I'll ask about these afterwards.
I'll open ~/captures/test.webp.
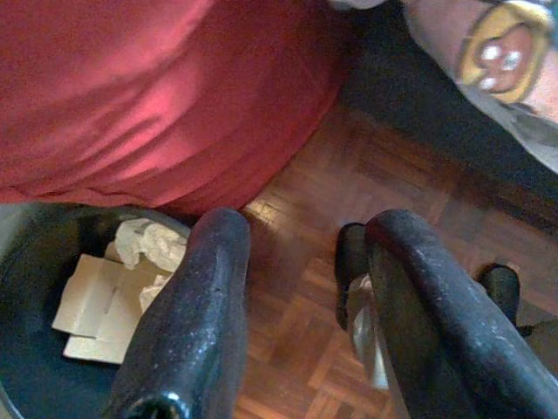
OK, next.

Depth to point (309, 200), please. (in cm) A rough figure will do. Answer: 64
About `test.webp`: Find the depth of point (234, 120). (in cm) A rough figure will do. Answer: 36
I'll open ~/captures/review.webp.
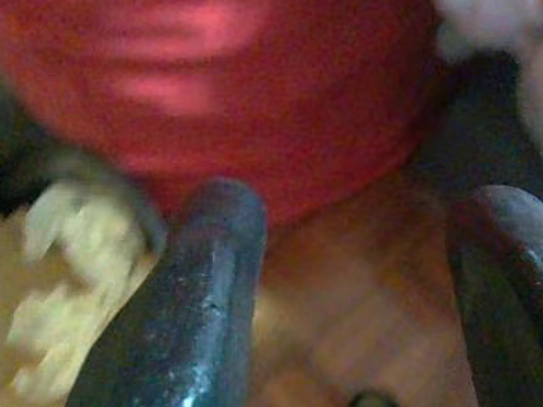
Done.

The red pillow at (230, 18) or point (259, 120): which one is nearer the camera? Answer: red pillow at (230, 18)
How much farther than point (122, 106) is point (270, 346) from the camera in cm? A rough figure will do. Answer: 32
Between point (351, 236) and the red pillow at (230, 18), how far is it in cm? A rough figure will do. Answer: 47
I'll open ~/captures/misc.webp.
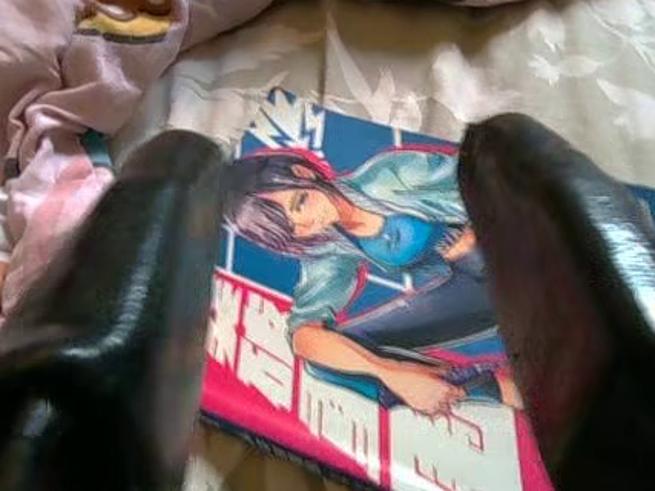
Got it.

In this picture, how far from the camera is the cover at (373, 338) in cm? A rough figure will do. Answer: 23
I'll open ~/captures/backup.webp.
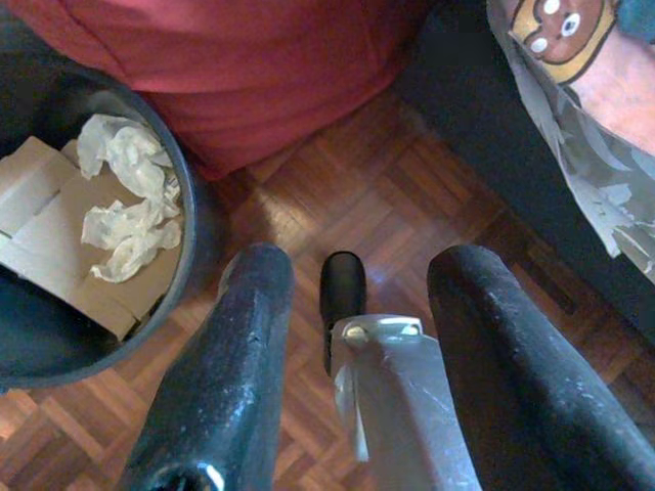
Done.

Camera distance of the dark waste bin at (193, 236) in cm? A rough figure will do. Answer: 36
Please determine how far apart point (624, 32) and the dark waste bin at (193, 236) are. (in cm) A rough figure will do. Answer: 35
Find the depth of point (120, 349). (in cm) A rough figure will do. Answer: 37
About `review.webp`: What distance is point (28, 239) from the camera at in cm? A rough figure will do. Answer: 56
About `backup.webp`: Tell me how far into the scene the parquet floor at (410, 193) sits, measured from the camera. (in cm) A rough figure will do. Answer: 64
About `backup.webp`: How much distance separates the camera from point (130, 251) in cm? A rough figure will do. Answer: 51
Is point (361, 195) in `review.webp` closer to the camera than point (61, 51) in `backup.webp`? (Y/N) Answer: N
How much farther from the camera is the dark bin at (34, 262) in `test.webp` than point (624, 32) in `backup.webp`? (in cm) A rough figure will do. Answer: 17
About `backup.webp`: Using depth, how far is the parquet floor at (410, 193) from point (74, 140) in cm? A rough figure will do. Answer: 46
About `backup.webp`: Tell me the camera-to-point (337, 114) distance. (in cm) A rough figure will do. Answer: 60
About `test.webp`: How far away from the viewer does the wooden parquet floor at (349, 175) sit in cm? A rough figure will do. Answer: 64
